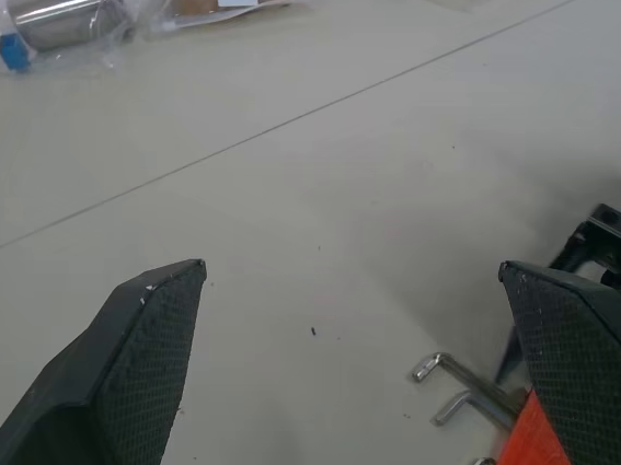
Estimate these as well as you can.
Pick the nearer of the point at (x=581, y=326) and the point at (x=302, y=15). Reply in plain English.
The point at (x=581, y=326) is in front.

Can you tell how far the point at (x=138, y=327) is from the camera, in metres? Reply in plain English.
Close to 0.067 metres.

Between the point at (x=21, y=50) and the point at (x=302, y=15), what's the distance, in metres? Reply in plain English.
Straight line: 0.261 metres.

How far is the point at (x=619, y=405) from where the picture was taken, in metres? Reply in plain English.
The camera is 0.062 metres from the point at (x=619, y=405).

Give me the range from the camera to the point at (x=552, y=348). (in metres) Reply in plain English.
Estimated at 0.080 metres.

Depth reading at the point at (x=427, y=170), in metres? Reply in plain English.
About 0.268 metres.

